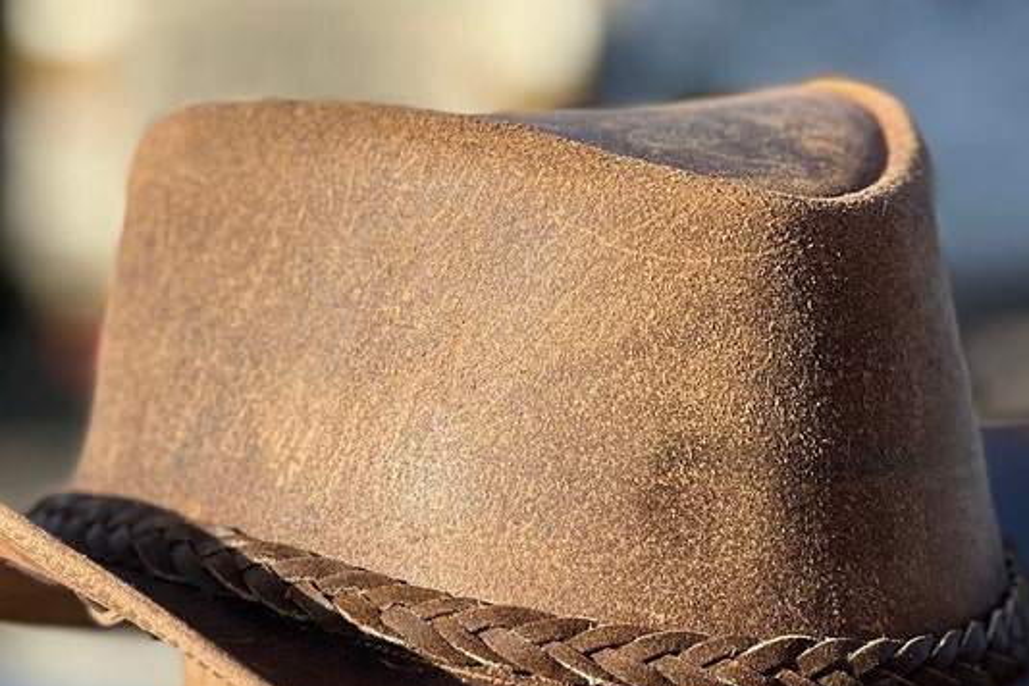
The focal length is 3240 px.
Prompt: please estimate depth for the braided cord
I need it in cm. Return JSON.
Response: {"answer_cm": 64.2}

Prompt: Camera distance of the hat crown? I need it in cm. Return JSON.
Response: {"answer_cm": 65.1}

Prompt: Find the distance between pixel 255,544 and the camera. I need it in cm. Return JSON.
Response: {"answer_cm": 65.3}

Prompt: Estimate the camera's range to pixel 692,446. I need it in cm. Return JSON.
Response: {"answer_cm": 65.5}

